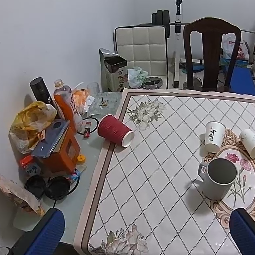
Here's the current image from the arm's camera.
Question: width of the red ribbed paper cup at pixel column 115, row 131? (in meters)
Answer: Close to 0.075 m.

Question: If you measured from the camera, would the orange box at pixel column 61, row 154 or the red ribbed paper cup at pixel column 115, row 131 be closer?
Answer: The orange box is nearer.

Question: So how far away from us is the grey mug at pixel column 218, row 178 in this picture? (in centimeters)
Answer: Around 50.8 cm.

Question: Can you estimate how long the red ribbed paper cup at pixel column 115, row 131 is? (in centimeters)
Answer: 12.6 cm end to end.

